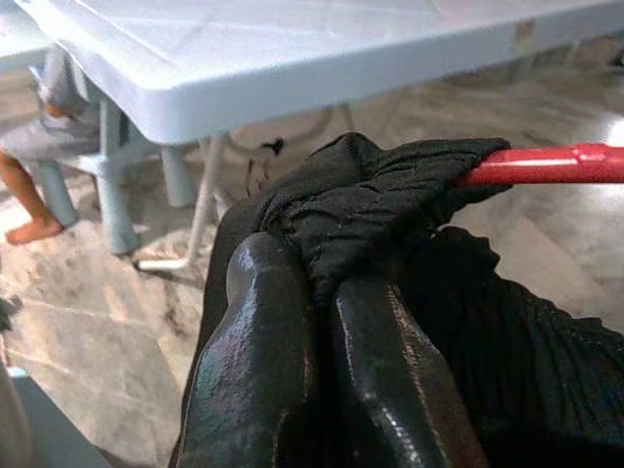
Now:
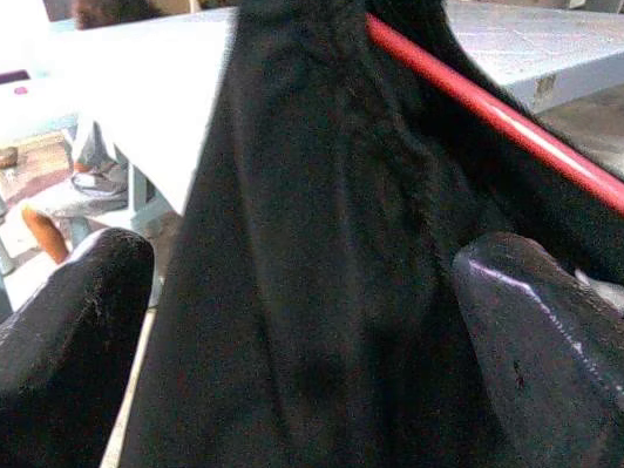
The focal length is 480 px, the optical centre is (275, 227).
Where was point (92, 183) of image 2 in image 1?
[62, 125]
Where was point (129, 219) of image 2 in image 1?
[100, 164]
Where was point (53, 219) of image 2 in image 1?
[22, 162]
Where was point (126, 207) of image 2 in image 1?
[97, 150]
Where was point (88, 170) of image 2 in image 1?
[58, 112]
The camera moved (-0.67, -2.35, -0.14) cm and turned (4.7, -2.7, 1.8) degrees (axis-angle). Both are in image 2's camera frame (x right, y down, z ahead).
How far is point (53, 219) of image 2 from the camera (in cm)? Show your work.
Match in image 1: (22, 162)
Lens distortion: small
Without the rotation = (22, 162) rotated by (-4.7, 2.7, -1.8) degrees = (51, 210)
Disparity in y = 210 - 219 = -9 px, too small to triangulate
Depth: about 105.8 cm
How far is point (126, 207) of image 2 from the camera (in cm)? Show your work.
Match in image 1: (97, 150)
Lens distortion: small
Without the rotation = (97, 150) rotated by (-4.7, 2.7, -1.8) degrees = (122, 196)
Disparity in y = 196 - 207 = -11 px
Pixels from centre = 196 - 227 = -31 px
Depth = (focal length * move down - pixels from centre * move ahead) / disparity = (480 * (-2.35) - (-31) * (-0.14)) / (-11) = (-1128 - 4.34) / (-11) = -1132.34 / (-11) = 102.9 cm
